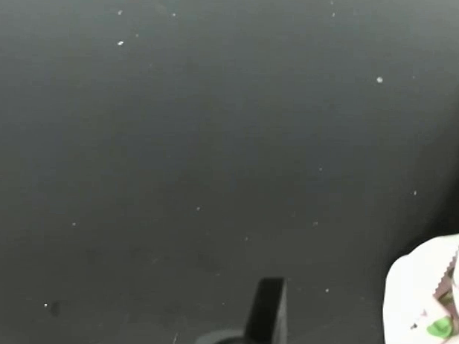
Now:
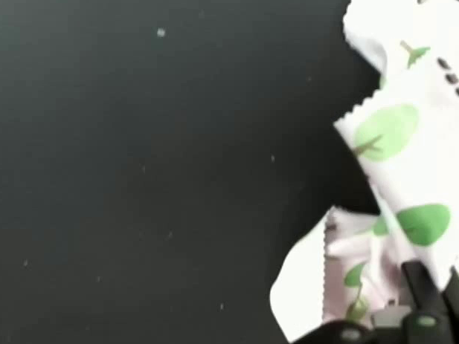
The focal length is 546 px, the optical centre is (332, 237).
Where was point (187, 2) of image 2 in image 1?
[406, 67]
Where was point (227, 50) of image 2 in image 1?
[418, 108]
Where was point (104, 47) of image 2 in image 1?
[335, 77]
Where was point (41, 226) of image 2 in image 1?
[225, 185]
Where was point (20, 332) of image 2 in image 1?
[165, 259]
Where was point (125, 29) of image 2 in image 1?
[356, 70]
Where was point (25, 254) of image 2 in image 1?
[202, 202]
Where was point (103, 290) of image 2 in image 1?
[245, 248]
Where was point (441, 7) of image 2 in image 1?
out of view
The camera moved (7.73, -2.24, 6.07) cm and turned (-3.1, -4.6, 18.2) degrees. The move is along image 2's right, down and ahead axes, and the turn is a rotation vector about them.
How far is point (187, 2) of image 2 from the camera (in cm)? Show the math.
In image 1: (406, 67)
Lens distortion: small
With the camera's turn undone = (406, 67) rotated by (3.1, 4.6, -18.2) degrees = (389, 10)
Disparity in x = 389 - 187 = 202 px
Pixels from centre = 389 - 332 = 57 px
Depth = (focal length * move right - pixels from centre * move ahead) / disparity = (546 * 7.73 - 57 * 6.07) / 202 = (4220.58 - 345.99) / 202 = 3874.59 / 202 = 19.2 cm
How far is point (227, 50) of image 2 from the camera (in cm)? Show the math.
In image 1: (418, 108)
Lens distortion: small
With the camera's turn undone = (418, 108) rotated by (3.1, 4.6, -18.2) degrees = (414, 47)
Disparity in x = 414 - 227 = 187 px
Pixels from centre = 414 - 332 = 82 px
Depth = (focal length * move right - pixels from centre * move ahead) / disparity = (546 * 7.73 - 82 * 6.07) / 187 = (4220.58 - 497.74) / 187 = 3722.84 / 187 = 19.9 cm
